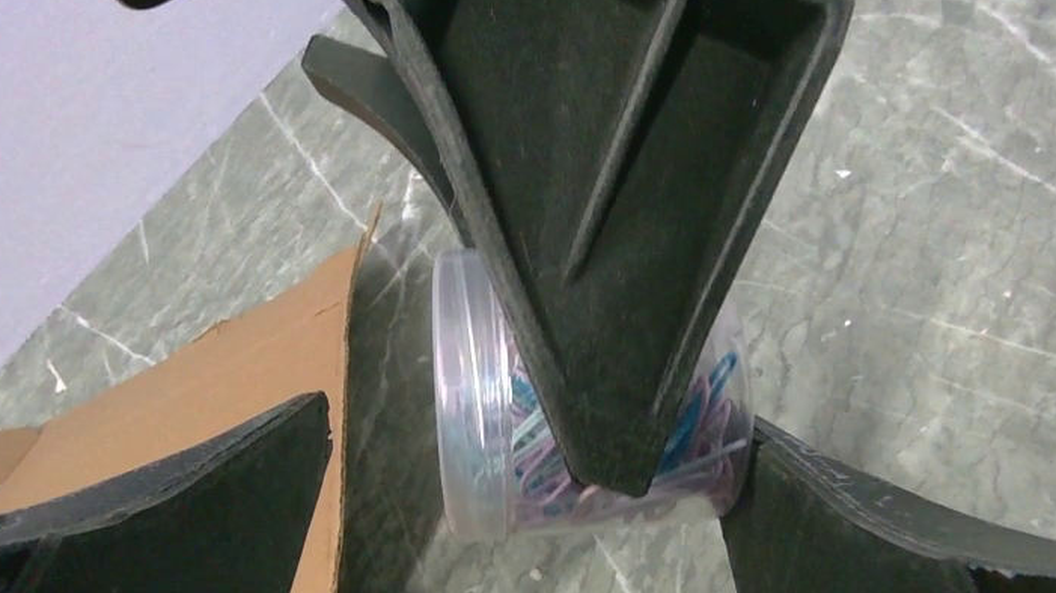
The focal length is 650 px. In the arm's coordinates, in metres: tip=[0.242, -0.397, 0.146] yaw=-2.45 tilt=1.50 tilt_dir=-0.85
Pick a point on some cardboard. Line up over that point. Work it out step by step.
Cardboard: pixel (270, 357)
Going straight down, the gripper lands at: (648, 557)
Error right in the image ≈ -0.183 m
Error up in the image ≈ 0.110 m
Image right, in the arm's axes = (cos(yaw), sin(yaw)) = (cos(-2.45), sin(-2.45)) = (-0.770, -0.638)
Image up, in the arm's axes = (-sin(yaw), cos(yaw)) = (0.638, -0.770)
Move = error right × image right + error up × image up = -0.183 × (-0.770, -0.638) + 0.110 × (0.638, -0.770) = (0.211, 0.032) m
Target = tip + move = (0.242, -0.397) + (0.211, 0.032) = (0.453, -0.365) m
Length of the move = √(0.211² + 0.032²) = 0.213 m
Already lined up (within 0.02 m)? 0.213 ≥ 0.02, so no
